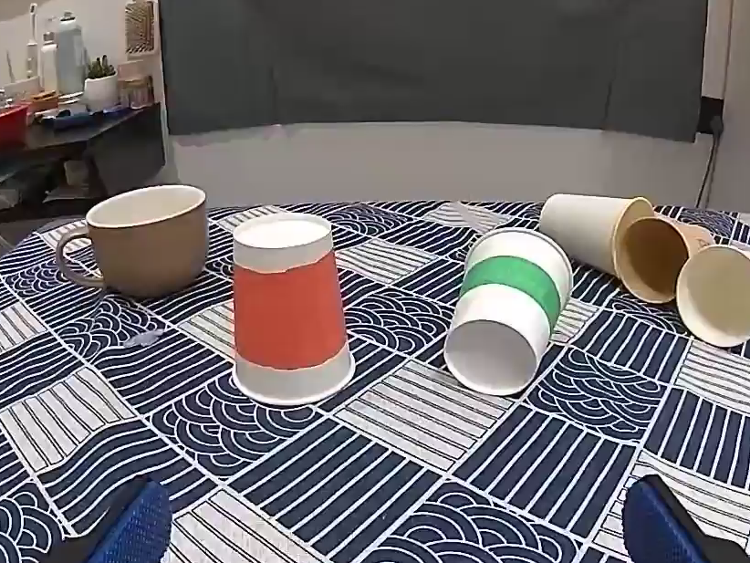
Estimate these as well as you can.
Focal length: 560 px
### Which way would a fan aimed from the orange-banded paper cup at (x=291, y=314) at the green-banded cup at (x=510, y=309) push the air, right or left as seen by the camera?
right

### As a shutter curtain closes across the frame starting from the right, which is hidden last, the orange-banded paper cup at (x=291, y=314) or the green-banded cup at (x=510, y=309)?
the orange-banded paper cup

